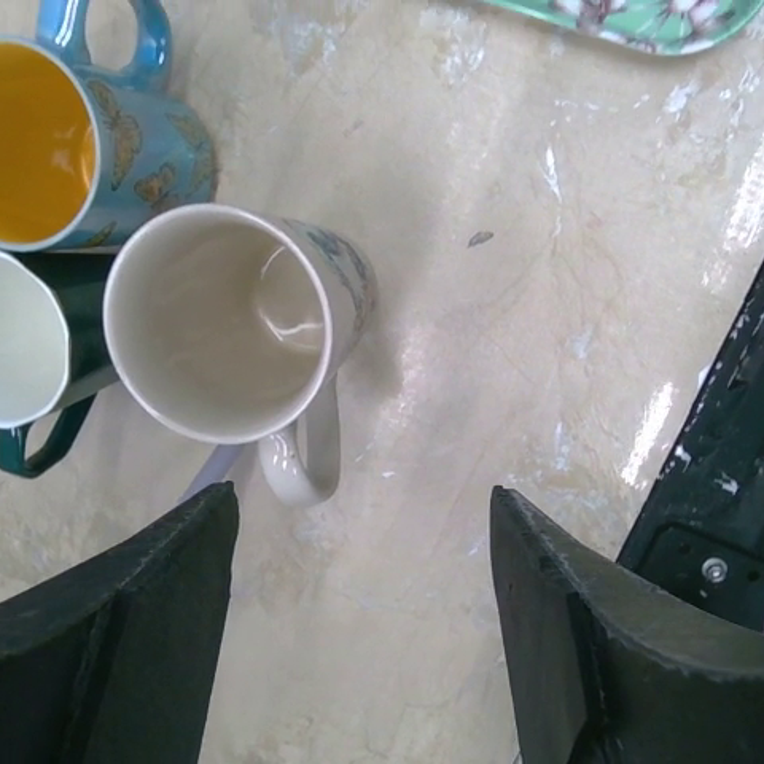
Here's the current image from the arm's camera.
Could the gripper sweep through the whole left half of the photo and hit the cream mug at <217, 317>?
yes

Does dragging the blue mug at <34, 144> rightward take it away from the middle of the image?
no

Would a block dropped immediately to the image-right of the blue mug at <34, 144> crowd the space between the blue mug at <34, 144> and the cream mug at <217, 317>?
yes

